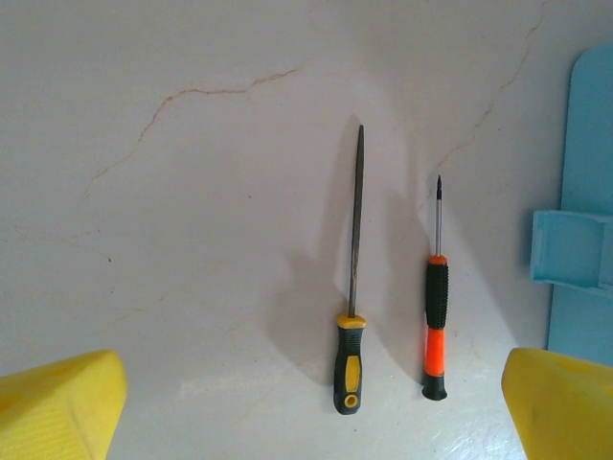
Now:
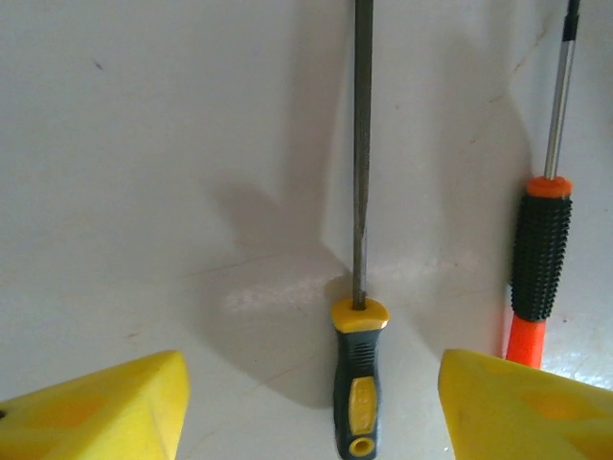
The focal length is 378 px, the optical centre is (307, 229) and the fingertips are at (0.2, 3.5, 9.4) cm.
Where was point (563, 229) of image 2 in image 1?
[445, 280]
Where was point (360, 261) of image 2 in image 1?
[353, 291]
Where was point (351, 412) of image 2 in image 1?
[346, 377]
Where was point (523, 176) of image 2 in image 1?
[426, 255]
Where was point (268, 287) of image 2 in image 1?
[306, 305]
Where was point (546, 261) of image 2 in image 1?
[439, 295]
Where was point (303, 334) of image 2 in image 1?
[320, 333]
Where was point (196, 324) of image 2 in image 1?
[265, 325]
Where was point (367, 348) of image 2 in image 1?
[355, 338]
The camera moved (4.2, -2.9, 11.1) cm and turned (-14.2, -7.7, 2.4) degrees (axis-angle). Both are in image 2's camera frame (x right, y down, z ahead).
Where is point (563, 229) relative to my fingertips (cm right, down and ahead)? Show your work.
In image 1: (445, 280)
Lens distortion: small
With the camera's turn undone = (445, 280) rotated by (14.2, 7.7, -2.4) degrees = (506, 179)
Parallax in x = 506 - 563 = -57 px
Pixels from centre = 506 - 307 = 199 px
Depth = (focal length * move right - pixels from centre * move ahead) / parallax = (378 * 4.2 - 199 * 11.1) / (-57) = (1587.6 - 2208.9) / (-57) = -621.3 / (-57) = 10.9 cm
Right of the camera = (x - centre x) * depth / focal length = (563 - 307) * 10.9 / 378 = 7.4 cm
Down from the camera = (y - centre y) * depth / focal length = (229 - 229) * 10.9 / 378 = 0.0 cm
Offset = (right, down, depth) - fingertips = (7.4, 0.0, 10.9) - (0.2, 3.5, 9.4) = (7.2, -3.5, 1.5) cm
Between the fingers? no
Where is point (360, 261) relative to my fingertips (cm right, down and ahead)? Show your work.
In image 1: (353, 291)
Lens distortion: small
With the camera's turn undone = (353, 291) rotated by (14.2, 7.7, -2.4) degrees = (406, 194)
Parallax in y = 194 - 261 = -67 px
Pixels from centre = 194 - 229 = -35 px
Depth = (focal length * move down - pixels from centre * move ahead) / parallax = (378 * (-2.9) - (-35) * 11.1) / (-67) = (-1096.2 - (-388.5)) / (-67) = -707.7 / (-67) = 10.6 cm
Right of the camera = (x - centre x) * depth / focal length = (360 - 307) * 10.6 / 378 = 1.5 cm
Down from the camera = (y - centre y) * depth / focal length = (261 - 229) * 10.6 / 378 = 0.9 cm
Offset = (right, down, depth) - fingertips = (1.5, 0.9, 10.6) - (0.2, 3.5, 9.4) = (1.3, -2.6, 1.2) cm
Between the fingers? no
